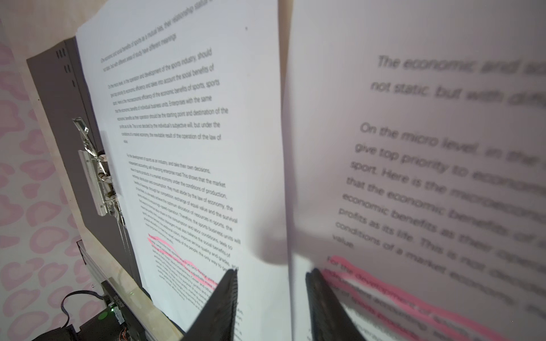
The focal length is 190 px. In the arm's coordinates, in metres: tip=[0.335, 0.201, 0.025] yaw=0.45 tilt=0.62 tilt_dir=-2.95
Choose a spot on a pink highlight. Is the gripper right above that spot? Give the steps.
Pink highlight: at (207, 282)
Spot straight below the gripper: (283, 262)
Offset right in the picture: about -0.070 m
Offset up in the picture: about -0.053 m
Picture right, in the arm's axes = (cos(yaw), sin(yaw)) = (cos(0.45), sin(0.45)) = (0.900, 0.435)
Picture up, in the arm's axes = (-sin(yaw), cos(yaw)) = (-0.435, 0.900)
Move = offset right * picture right + offset up * picture up = -0.070 * (0.900, 0.435) + (-0.053) * (-0.435, 0.900) = (-0.040, -0.078) m
New position = tip + move = (0.335, 0.201) + (-0.040, -0.078) = (0.295, 0.123) m
Distance to move = sqrt((-0.040)^2 + (-0.078)^2) = 0.088 m
Lined up (within 0.02 m)? 0.088 >= 0.02, so no
